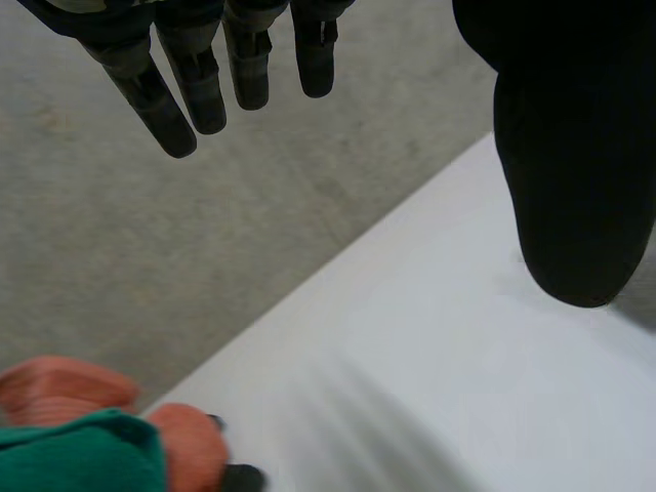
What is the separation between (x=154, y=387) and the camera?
61.7 centimetres

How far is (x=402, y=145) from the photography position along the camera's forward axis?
72.7 centimetres

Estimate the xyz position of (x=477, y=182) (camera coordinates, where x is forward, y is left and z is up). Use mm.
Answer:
(620, -229, 103)

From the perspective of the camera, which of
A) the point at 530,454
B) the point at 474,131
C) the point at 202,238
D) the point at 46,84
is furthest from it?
the point at 474,131

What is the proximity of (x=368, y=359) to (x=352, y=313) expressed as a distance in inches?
3.99

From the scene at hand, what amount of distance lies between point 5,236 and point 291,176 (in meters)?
0.39

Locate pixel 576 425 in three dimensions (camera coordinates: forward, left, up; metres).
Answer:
(0.243, -0.151, -0.108)

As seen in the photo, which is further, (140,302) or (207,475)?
(140,302)

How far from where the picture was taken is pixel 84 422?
273 millimetres

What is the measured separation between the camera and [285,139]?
640mm

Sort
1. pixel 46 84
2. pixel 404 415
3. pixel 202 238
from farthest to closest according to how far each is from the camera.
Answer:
1. pixel 202 238
2. pixel 46 84
3. pixel 404 415

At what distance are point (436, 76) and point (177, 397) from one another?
0.69m

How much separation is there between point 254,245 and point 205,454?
350 millimetres

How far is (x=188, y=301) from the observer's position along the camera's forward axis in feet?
2.03

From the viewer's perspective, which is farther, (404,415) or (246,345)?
(246,345)

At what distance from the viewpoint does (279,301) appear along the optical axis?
677mm

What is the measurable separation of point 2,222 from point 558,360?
629 millimetres

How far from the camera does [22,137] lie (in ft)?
1.62

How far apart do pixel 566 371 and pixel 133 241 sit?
0.54 metres

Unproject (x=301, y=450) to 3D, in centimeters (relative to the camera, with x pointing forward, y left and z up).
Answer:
(35.2, 2.4, -17.7)

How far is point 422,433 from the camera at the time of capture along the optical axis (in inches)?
11.76

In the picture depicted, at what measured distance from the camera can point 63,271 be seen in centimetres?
54.5

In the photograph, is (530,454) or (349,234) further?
(349,234)
